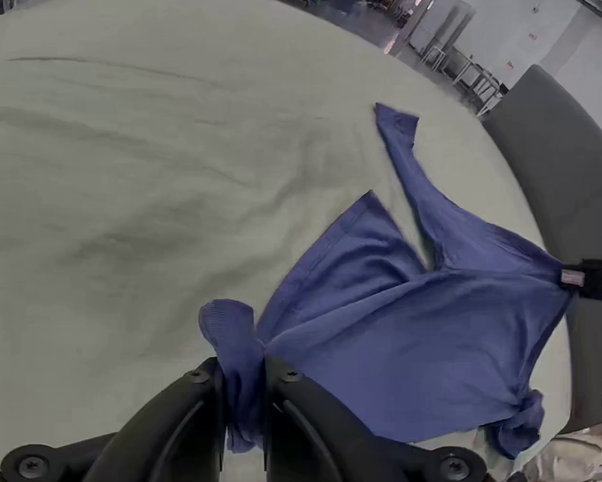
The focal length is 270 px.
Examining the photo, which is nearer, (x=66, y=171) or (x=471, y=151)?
(x=66, y=171)

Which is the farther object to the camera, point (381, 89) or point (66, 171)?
point (381, 89)

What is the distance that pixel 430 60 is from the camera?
4.929 meters

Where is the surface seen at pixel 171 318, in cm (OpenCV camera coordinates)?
(-10.1, 6.3, 19.4)

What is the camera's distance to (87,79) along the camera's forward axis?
0.852 feet

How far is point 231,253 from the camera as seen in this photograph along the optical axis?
0.247 m

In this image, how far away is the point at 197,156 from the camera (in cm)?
28.1

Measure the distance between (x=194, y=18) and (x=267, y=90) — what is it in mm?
351

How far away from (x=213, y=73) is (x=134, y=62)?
13.4 centimetres

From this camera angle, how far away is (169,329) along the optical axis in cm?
18.9

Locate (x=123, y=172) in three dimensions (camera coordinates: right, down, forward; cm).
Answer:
(-17.7, -7.2, 22.9)

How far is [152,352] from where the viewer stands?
0.175 m

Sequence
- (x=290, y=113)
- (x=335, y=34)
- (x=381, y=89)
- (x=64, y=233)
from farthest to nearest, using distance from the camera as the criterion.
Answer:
(x=335, y=34) → (x=381, y=89) → (x=290, y=113) → (x=64, y=233)

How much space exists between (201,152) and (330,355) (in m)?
0.255

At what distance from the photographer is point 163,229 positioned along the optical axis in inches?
8.83

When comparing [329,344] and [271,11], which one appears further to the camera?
[271,11]

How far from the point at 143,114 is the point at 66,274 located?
218 millimetres

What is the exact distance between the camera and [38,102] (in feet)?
0.682

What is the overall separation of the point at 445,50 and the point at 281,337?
698.2cm

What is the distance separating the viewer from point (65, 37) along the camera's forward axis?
283 millimetres

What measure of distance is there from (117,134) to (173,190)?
0.107 m

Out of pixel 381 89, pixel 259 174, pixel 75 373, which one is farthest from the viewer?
pixel 381 89

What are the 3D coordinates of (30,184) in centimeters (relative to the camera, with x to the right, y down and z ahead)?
(-26.1, -5.8, 17.2)
